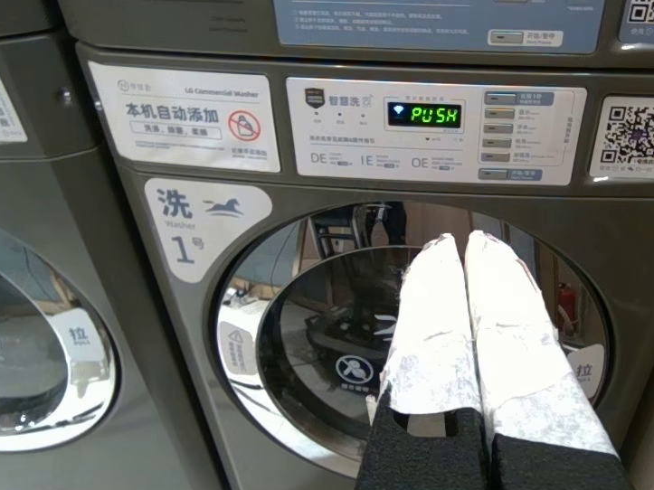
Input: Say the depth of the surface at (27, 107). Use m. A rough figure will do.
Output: 0.69 m.
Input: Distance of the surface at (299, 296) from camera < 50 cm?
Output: No.
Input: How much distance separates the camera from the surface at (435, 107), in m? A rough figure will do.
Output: 0.56 m.
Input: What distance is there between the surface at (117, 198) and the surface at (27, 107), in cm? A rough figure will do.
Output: 14 cm.
